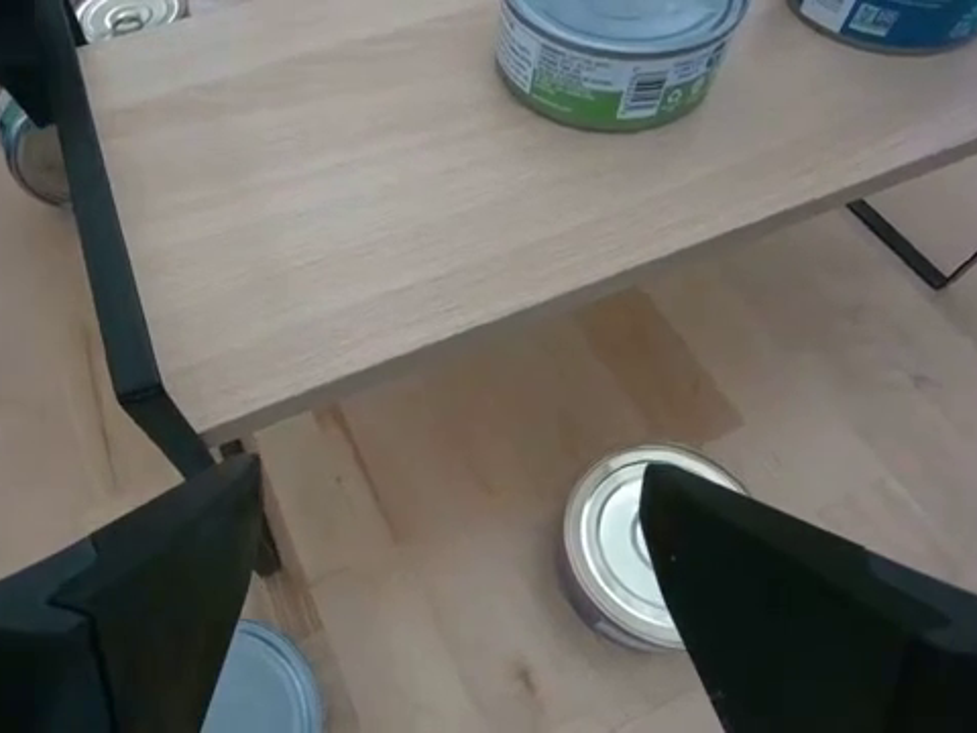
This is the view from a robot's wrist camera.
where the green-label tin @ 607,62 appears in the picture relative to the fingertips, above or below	Above
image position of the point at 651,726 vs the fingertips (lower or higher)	Lower
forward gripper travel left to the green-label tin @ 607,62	136 mm
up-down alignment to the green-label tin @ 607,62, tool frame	Up: 74 mm
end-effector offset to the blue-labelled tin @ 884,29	Right: 173 mm; up: 90 mm; forward: 179 mm
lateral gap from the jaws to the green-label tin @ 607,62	Right: 57 mm
